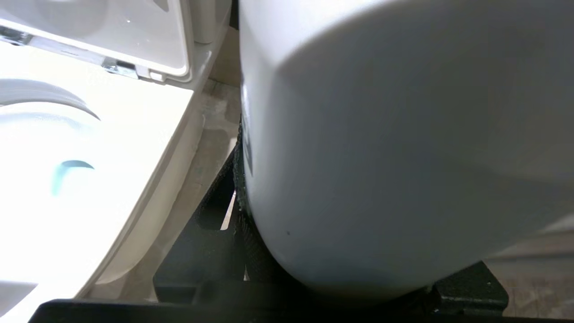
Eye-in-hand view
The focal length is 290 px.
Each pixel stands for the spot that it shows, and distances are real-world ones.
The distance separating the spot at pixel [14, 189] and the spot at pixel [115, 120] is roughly 23.4cm.
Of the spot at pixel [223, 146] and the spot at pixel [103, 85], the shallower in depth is the spot at pixel [103, 85].
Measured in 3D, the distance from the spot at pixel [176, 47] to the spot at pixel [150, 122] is 12.7cm.
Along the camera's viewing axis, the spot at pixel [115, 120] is 44.7cm out.
